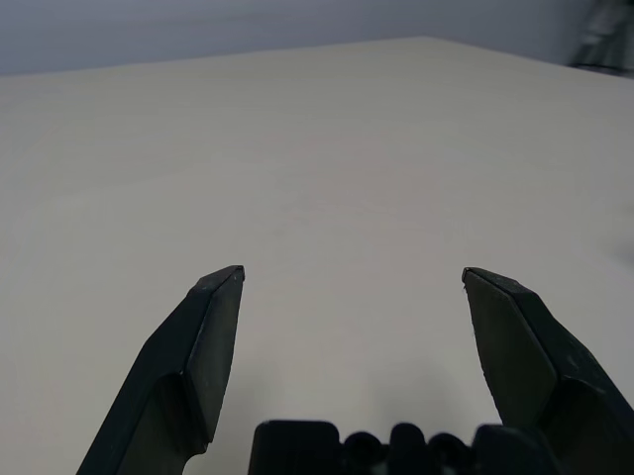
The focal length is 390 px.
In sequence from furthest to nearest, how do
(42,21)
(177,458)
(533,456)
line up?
1. (42,21)
2. (177,458)
3. (533,456)

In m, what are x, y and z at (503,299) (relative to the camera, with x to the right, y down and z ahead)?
(0.046, 0.014, 0.096)

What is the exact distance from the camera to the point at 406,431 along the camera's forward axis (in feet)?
0.21

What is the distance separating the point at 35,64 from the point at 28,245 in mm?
566

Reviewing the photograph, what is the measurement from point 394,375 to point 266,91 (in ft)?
1.66

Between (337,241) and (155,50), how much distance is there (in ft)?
2.12

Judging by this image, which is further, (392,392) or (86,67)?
(86,67)

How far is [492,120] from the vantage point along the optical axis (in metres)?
0.48

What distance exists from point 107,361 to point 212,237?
0.372 feet

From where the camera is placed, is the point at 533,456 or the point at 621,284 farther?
the point at 621,284

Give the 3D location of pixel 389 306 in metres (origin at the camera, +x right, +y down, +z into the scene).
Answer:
(0.044, 0.040, 0.235)

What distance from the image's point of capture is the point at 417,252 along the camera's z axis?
27.4 cm

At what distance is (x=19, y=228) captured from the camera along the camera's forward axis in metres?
0.31

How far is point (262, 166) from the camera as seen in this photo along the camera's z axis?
1.264 feet

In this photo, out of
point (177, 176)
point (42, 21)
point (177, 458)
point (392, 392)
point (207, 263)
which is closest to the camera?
point (177, 458)

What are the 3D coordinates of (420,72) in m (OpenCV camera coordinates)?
(0.177, -0.288, 0.663)

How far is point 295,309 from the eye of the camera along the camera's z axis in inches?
9.19

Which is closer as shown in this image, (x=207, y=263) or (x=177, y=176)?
(x=207, y=263)

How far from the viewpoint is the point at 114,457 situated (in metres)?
0.06

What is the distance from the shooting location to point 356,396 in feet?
0.62

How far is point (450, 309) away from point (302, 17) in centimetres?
74.7

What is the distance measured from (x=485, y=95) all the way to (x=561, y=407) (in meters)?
0.58

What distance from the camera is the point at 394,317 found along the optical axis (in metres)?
0.23
